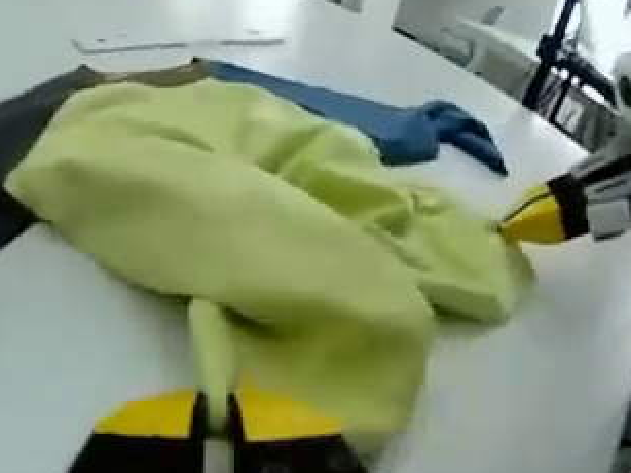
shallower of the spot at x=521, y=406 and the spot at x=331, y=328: the spot at x=331, y=328
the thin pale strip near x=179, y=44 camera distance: 0.465 m
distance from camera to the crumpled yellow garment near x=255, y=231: 0.181 m
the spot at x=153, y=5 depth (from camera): 0.583 m
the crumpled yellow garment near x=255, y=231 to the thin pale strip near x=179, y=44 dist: 0.388 m
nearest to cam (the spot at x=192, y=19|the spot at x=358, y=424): the spot at x=358, y=424
